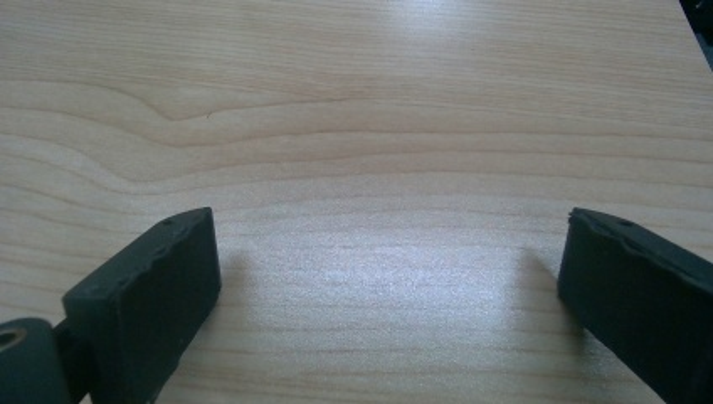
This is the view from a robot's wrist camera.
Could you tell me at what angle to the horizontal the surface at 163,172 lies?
about 0°
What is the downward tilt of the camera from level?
about 64°
